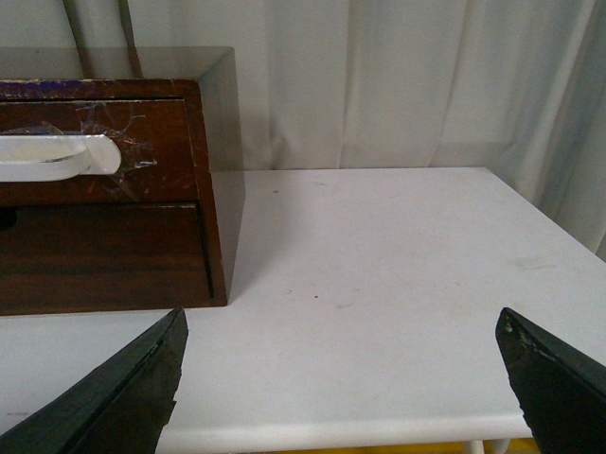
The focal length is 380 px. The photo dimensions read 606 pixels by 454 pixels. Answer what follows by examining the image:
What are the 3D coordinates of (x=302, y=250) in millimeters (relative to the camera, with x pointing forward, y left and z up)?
(471, 1, -23)

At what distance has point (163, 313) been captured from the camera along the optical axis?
36.7cm

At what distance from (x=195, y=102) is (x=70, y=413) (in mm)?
240

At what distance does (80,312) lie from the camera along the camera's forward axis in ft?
1.20

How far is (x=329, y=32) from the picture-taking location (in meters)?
0.55

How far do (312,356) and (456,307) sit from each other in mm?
162

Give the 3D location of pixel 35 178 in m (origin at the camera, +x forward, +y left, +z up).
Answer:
(0.251, 0.180, 0.036)

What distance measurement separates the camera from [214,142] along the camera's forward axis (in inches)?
12.34

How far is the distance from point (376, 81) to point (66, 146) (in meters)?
0.47

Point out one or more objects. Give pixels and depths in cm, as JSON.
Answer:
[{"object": "white table", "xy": [399, 254], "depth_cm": 46.6}]

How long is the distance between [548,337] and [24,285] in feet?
1.32

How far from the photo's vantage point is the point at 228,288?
38.2 centimetres

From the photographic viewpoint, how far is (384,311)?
378mm

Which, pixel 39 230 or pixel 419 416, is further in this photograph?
pixel 39 230

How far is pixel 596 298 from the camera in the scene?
0.40m

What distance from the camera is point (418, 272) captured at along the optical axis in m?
0.43

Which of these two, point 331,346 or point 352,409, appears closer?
point 352,409
